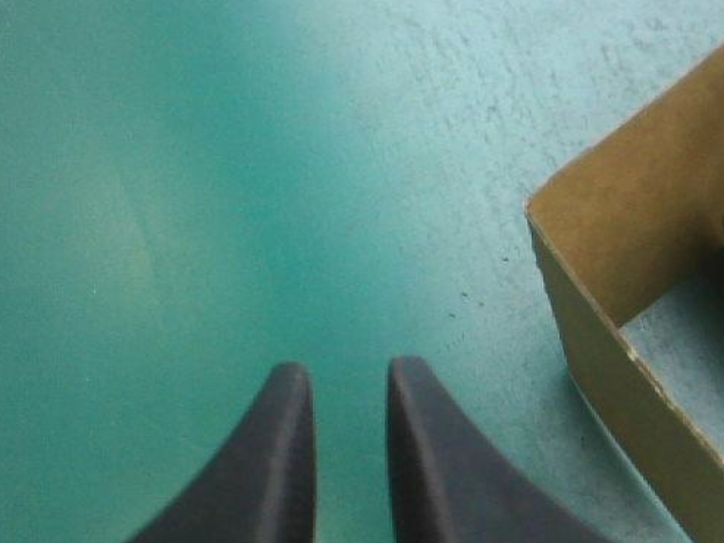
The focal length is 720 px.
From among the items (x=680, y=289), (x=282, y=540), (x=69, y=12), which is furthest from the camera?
(x=69, y=12)

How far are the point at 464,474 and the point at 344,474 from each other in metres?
0.32

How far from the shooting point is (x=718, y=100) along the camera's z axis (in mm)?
239

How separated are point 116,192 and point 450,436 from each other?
0.42m

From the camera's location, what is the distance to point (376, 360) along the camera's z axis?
40.4cm

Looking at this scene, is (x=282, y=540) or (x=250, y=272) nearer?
(x=282, y=540)

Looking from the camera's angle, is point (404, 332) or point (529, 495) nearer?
point (529, 495)

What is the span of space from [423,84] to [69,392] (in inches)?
11.23

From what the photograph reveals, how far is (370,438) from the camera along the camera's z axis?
39.5 centimetres

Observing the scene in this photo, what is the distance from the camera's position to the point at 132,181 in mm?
471

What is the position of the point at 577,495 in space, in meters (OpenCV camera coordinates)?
(0.104, 0.108, 0.366)

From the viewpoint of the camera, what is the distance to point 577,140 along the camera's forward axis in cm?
41.1

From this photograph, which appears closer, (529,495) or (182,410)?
(529,495)

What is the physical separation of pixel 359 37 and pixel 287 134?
0.262 feet

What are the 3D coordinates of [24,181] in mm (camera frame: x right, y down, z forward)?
(-231, -62, 491)

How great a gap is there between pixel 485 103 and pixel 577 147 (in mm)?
60

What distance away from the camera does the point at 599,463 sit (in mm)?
367

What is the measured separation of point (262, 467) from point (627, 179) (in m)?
0.20

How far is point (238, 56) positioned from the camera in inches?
18.88

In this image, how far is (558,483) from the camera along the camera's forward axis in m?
0.37

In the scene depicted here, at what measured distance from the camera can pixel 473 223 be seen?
413 millimetres

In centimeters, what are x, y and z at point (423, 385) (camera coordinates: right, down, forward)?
(0.9, 1.6, 10.7)

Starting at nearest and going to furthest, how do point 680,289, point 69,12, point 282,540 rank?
point 282,540
point 680,289
point 69,12
